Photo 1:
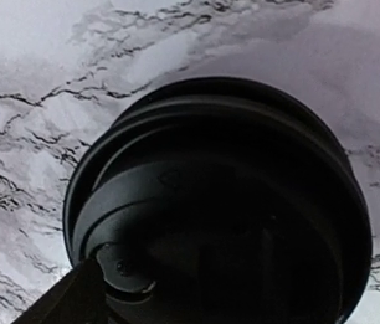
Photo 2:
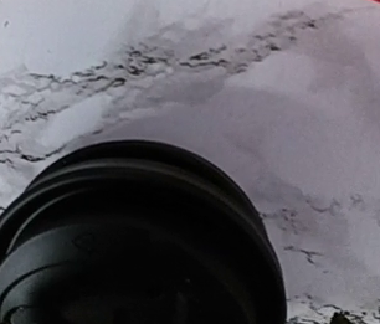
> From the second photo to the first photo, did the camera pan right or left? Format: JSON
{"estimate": "left"}
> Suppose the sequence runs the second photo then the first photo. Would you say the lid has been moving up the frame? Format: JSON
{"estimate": "yes"}
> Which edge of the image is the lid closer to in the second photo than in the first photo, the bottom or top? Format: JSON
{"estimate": "bottom"}
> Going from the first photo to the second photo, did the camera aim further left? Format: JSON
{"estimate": "no"}
